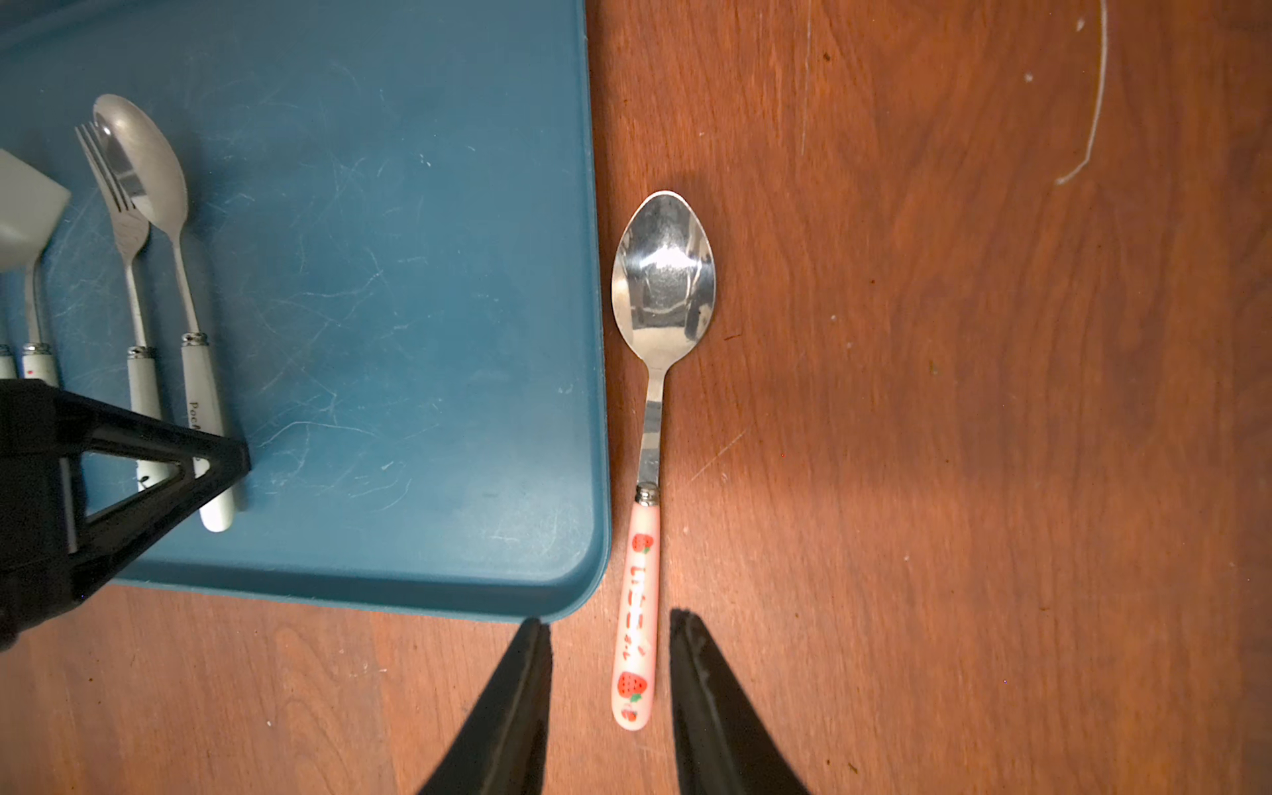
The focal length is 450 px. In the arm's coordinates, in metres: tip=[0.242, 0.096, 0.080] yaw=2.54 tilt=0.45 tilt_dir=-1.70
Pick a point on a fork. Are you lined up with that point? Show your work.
Fork: pixel (130, 224)
Where the gripper would land: (656, 539)
Error right in the image ≈ -0.249 m
Error up in the image ≈ 0.113 m
Image right, in the arm's axes = (cos(yaw), sin(yaw)) = (cos(2.54), sin(2.54)) = (-0.824, 0.566)
Image up, in the arm's axes = (-sin(yaw), cos(yaw)) = (-0.566, -0.824)
Move = error right * image right + error up * image up = -0.249 * (-0.824, 0.566) + 0.113 * (-0.566, -0.824) = (0.141, -0.234) m
New position = tip + move = (0.242, 0.096) + (0.141, -0.234) = (0.383, -0.138) m
Distance to move = sqrt(0.141^2 + (-0.234)^2) = 0.273 m
Lined up (within 0.02 m)? 0.273 >= 0.02, so no
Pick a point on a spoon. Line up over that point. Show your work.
Spoon: pixel (664, 263)
Where the gripper would land: (656, 539)
Error right in the image ≈ 0.002 m
Error up in the image ≈ 0.085 m
Image right, in the arm's axes = (cos(yaw), sin(yaw)) = (cos(2.54), sin(2.54)) = (-0.824, 0.566)
Image up, in the arm's axes = (-sin(yaw), cos(yaw)) = (-0.566, -0.824)
Move = error right * image right + error up * image up = 0.002 * (-0.824, 0.566) + 0.085 * (-0.566, -0.824) = (-0.050, -0.069) m
New position = tip + move = (0.242, 0.096) + (-0.050, -0.069) = (0.192, 0.027) m
Distance to move = sqrt((-0.050)^2 + (-0.069)^2) = 0.085 m
Lined up already (within 0.02 m)? 0.085 >= 0.02, so no
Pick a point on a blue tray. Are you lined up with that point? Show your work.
Blue tray: pixel (377, 130)
Where the gripper would land: (656, 539)
Error right in the image ≈ -0.112 m
Error up in the image ≈ 0.140 m
Image right, in the arm's axes = (cos(yaw), sin(yaw)) = (cos(2.54), sin(2.54)) = (-0.824, 0.566)
Image up, in the arm's axes = (-sin(yaw), cos(yaw)) = (-0.566, -0.824)
Move = error right * image right + error up * image up = -0.112 * (-0.824, 0.566) + 0.140 * (-0.566, -0.824) = (0.013, -0.179) m
New position = tip + move = (0.242, 0.096) + (0.013, -0.179) = (0.255, -0.083) m
Distance to move = sqrt(0.013^2 + (-0.179)^2) = 0.179 m
Lined up (within 0.02 m)? 0.179 >= 0.02, so no
